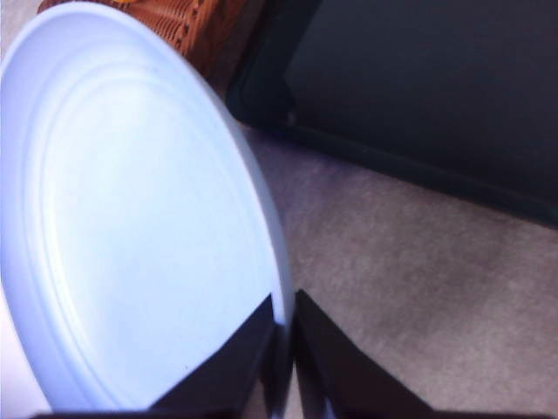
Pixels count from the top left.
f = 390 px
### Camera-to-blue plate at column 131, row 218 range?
Approximately 0.167 m.

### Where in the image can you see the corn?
The camera can't see the corn from here.

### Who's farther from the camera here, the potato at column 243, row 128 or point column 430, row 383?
I can't tell, because I don't see any potato.

